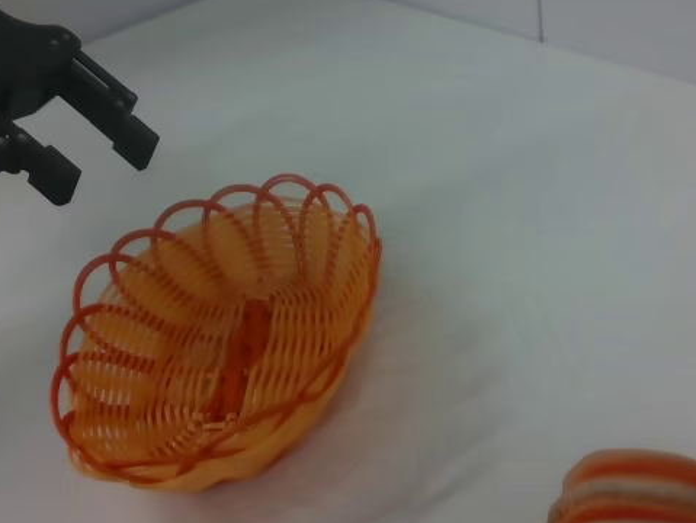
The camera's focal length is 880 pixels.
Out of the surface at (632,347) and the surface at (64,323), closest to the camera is the surface at (632,347).
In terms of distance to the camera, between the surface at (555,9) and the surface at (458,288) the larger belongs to the surface at (555,9).
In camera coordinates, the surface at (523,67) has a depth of 23.8 in.
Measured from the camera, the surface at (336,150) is 21.9 in away.
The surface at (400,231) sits 18.3 in from the camera.
